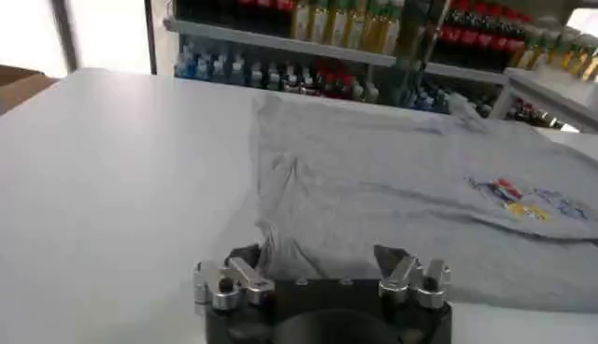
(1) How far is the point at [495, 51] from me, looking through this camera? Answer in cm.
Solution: 130.3
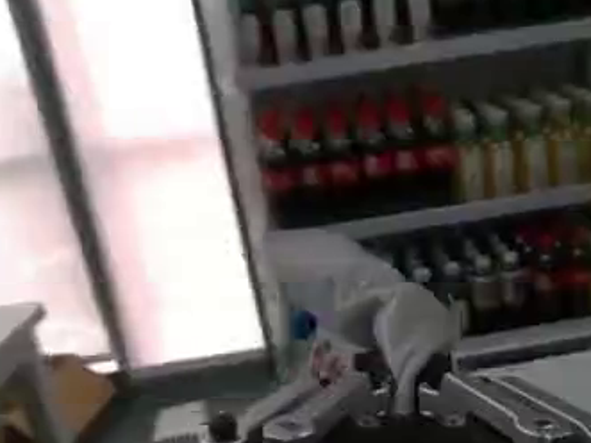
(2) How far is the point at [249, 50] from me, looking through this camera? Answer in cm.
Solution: 128.0
